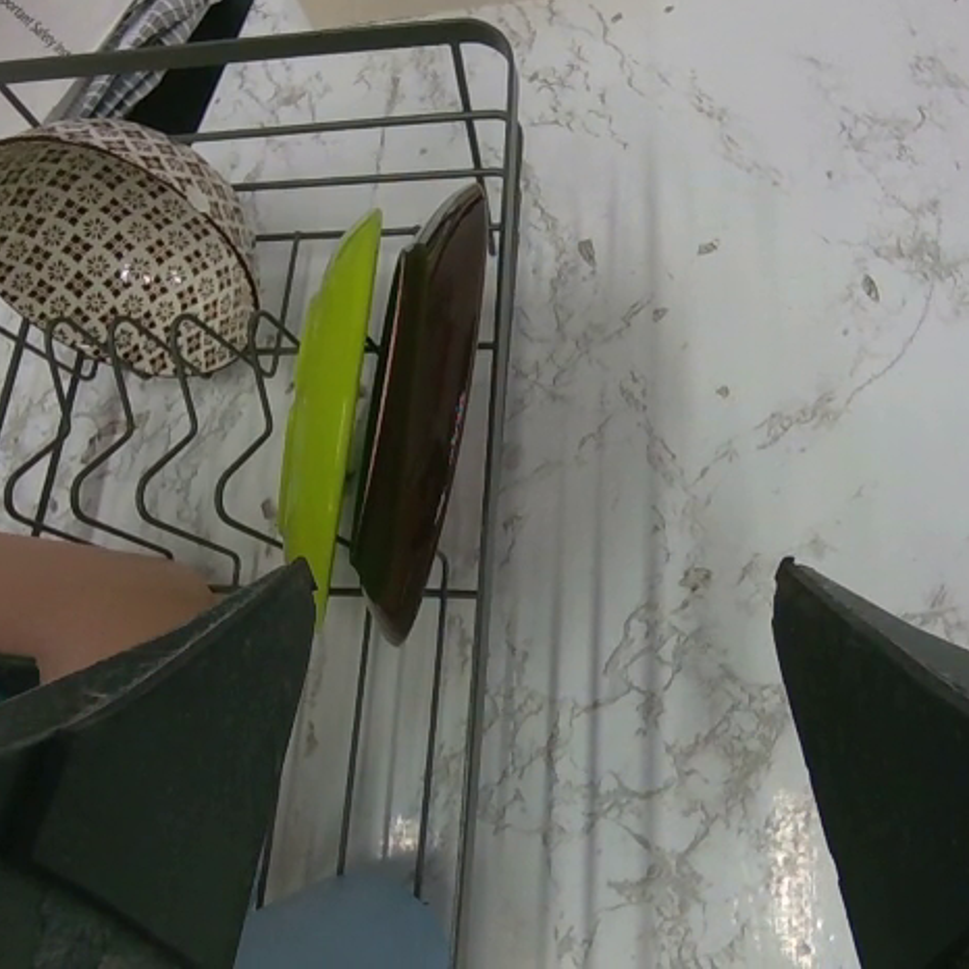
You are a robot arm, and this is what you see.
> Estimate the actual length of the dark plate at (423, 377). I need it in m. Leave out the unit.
0.136
